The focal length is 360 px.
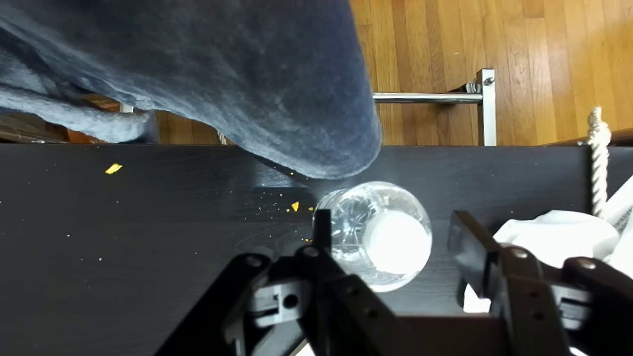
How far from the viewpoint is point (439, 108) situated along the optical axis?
861 millimetres

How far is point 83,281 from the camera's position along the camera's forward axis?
0.35 m

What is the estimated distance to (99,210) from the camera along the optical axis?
356 millimetres

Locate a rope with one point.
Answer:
[598, 168]

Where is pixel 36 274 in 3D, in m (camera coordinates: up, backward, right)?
(-0.093, -0.351, -0.273)

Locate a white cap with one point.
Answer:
(397, 242)

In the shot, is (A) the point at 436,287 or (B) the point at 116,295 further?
(B) the point at 116,295

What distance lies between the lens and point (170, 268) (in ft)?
1.18

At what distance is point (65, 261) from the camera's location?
0.35m

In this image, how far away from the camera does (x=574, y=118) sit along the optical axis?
89.3cm

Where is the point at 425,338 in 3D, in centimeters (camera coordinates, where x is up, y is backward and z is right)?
(-3.2, -7.3, 2.1)

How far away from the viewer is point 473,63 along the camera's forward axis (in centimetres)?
88.2

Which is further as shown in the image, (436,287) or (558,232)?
(558,232)

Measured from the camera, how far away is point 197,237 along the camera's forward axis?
0.36m

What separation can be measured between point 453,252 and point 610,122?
3.437 feet

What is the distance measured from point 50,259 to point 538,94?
1.00 m

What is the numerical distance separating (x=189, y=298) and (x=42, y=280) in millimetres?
140

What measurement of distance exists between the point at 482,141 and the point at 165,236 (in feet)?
2.14
